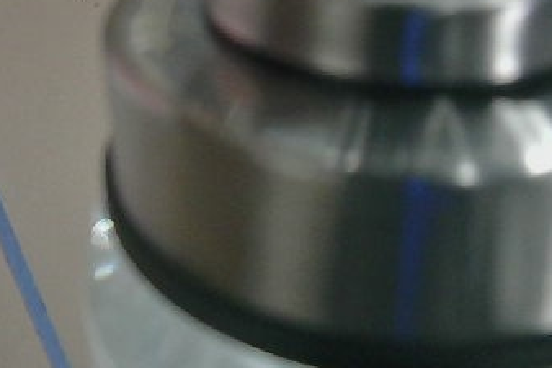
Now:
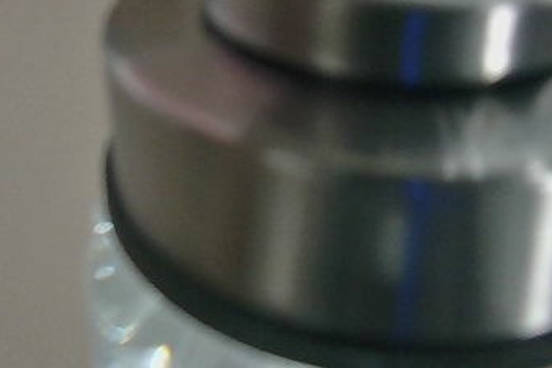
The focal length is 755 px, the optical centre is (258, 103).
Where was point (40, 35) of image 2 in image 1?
[62, 105]
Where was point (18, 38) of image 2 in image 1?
[43, 114]
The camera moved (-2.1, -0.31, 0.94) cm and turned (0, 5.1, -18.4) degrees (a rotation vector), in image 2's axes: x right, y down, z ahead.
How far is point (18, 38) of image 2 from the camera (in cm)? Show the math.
Same point in image 1: (43, 114)
Lens distortion: small
Without the rotation = (43, 114) rotated by (0, -5.1, 18.4) degrees = (-23, 33)
Disparity in x = -23 − 18 = -41 px
Pixels from centre = -23 − 258 = -281 px
Depth = (focal length × move right − pixels from centre × move ahead) ÷ disparity = (755 × (-2.1) − (-281) × 0.94) ÷ (-41) = (-1585.5 − (-264.14)) ÷ (-41) = -1321.36 ÷ (-41) = 32.2 cm
